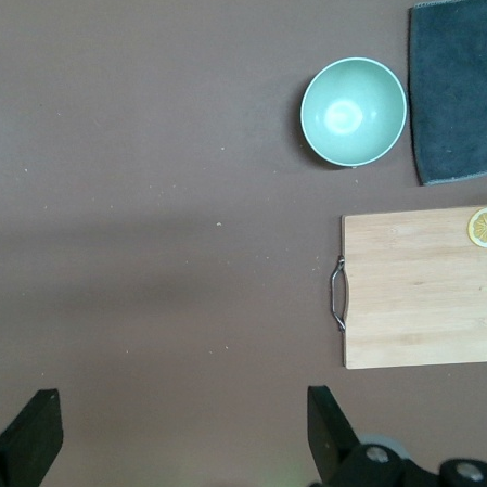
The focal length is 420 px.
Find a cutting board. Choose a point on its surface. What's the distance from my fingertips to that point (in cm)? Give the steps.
Where the fingertips would meet: at (185, 394), depth ≈ 16.4 cm
Cutting board: at (428, 293), depth ≈ 61.3 cm
Forward = object depth - fingertip depth = 61.3 - 16.4 = 44.9 cm
Right of the fingertips ≈ 32.8 cm
Down from the fingertips ≈ 1.7 cm
Distance = √(forward² + right² + down²) = √(44.9² + 32.8² + 1.7²) = 55.6 cm
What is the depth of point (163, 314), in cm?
64.4
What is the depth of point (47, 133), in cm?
60.1
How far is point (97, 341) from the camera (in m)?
0.66
